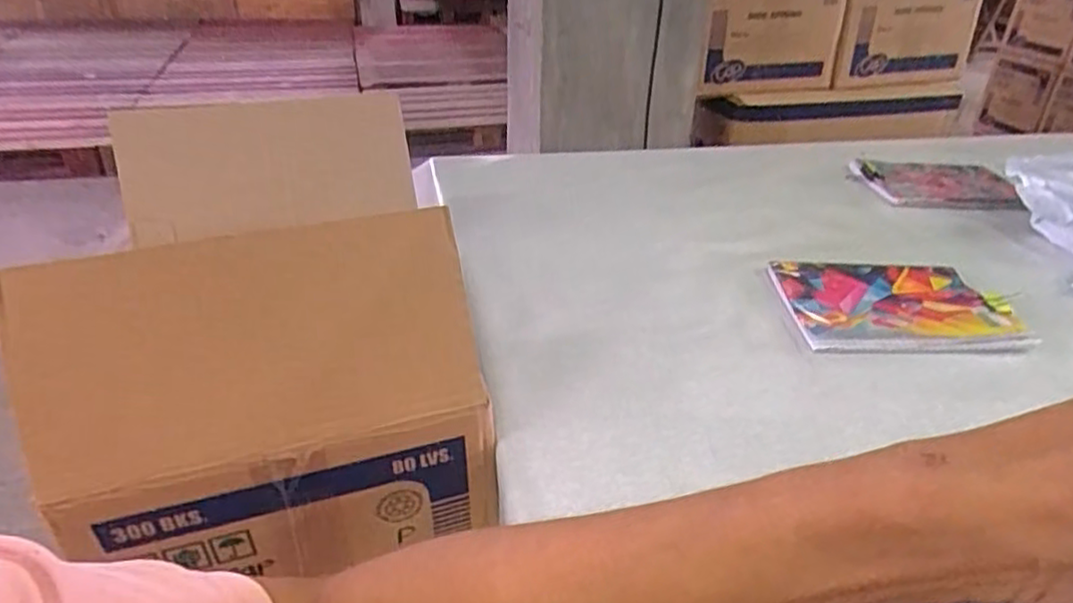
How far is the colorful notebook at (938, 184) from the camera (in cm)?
92.4
